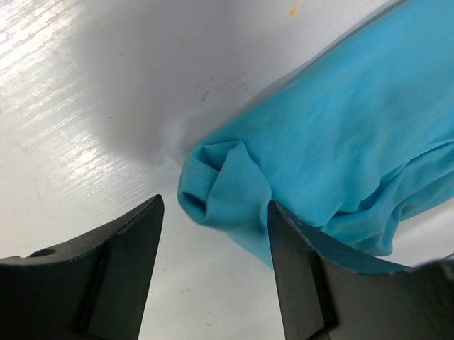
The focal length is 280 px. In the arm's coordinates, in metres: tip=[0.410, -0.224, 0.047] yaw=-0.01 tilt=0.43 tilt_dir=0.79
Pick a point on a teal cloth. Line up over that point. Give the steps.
Teal cloth: at (350, 145)
Where the gripper would land: (207, 187)
Offset right in the picture ≈ 0.107 m
Offset up in the picture ≈ 0.006 m
Picture right, in the arm's axes = (cos(yaw), sin(yaw)) = (cos(-0.01), sin(-0.01)) = (1.000, -0.010)
Picture up, in the arm's axes = (-sin(yaw), cos(yaw)) = (0.010, 1.000)
Move = offset right × picture right + offset up × picture up = 0.107 × (1.000, -0.010) + 0.006 × (0.010, 1.000) = (0.107, 0.005) m
Target = tip + move = (0.410, -0.224) + (0.107, 0.005) = (0.517, -0.219) m
Distance to move = √(0.107² + 0.005²) = 0.107 m
Already lined up (within 0.02 m)? 0.107 ≥ 0.02, so no
